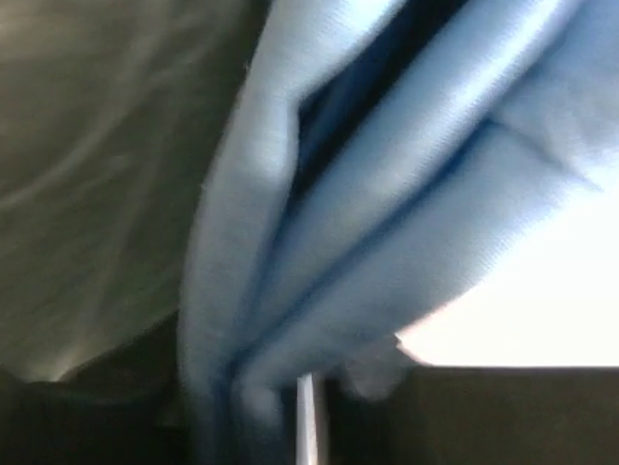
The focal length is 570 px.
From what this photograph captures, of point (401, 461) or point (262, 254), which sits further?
point (262, 254)

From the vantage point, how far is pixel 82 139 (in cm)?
12.2

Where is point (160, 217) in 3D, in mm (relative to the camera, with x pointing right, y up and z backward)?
(-42, 4, -162)

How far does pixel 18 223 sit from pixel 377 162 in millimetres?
84

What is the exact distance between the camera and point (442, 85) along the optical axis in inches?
2.53

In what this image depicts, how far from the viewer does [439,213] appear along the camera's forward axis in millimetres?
67

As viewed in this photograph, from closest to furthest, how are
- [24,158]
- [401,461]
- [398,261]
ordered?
[401,461]
[398,261]
[24,158]

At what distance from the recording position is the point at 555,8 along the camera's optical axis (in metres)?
0.062

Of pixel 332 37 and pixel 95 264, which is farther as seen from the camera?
pixel 95 264

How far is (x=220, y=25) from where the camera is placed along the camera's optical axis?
0.149m

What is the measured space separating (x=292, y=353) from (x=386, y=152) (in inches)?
1.12

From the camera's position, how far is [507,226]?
0.213ft

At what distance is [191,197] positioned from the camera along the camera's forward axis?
17.3 cm

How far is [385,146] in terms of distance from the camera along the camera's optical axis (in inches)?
2.64

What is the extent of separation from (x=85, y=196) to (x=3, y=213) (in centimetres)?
2.1

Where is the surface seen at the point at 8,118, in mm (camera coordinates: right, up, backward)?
(-56, 21, -103)

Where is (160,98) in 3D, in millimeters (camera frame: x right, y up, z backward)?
(-37, 33, -140)

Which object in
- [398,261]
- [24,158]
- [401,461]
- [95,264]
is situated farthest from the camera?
[95,264]

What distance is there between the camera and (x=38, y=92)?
107 mm

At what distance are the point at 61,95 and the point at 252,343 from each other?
6.9 cm

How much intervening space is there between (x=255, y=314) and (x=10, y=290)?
0.074 meters

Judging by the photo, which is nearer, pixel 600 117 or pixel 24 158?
pixel 600 117

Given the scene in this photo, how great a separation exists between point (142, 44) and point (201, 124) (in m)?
0.038
